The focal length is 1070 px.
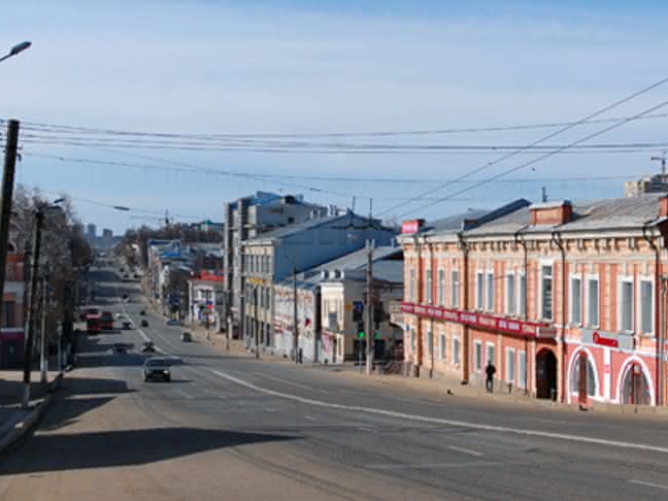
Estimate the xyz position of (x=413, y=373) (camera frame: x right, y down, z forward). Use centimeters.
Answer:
(480, 740, 6415)

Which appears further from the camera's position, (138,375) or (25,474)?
(138,375)

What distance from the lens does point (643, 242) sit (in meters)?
37.7

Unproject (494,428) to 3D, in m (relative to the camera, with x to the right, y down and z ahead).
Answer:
(3.99, 4.43, 26.53)

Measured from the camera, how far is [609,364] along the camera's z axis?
40241 millimetres

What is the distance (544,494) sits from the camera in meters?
15.3

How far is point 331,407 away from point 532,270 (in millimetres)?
13542

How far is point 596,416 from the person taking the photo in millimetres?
33173

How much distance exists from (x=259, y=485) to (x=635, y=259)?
24.9 m

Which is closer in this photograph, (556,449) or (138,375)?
(556,449)

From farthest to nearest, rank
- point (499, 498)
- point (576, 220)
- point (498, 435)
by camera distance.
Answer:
point (576, 220) → point (498, 435) → point (499, 498)

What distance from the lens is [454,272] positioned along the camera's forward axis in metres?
57.4

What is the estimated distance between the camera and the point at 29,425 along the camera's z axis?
30627 mm

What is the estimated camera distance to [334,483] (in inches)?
662

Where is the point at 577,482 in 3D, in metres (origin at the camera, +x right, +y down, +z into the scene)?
(3.76, 3.58, 16.38)

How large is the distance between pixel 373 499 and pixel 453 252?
140ft

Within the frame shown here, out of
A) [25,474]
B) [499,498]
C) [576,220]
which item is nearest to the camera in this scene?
[499,498]

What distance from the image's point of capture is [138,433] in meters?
27.2

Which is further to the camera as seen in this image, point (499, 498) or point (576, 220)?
point (576, 220)

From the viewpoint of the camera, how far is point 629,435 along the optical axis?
24316 millimetres

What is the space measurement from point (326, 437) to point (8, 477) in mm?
8199

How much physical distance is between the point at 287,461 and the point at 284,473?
1.69 metres

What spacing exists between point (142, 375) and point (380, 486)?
5264cm
